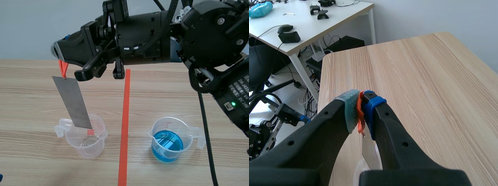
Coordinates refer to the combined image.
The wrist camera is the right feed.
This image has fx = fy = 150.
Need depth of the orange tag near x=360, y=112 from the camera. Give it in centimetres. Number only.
11.7
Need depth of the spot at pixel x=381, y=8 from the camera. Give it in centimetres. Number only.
107.2
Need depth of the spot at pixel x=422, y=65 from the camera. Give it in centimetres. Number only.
57.0
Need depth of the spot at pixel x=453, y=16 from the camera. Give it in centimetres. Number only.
80.9
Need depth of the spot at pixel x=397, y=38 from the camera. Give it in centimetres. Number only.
114.9
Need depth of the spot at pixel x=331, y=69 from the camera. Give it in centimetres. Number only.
61.2
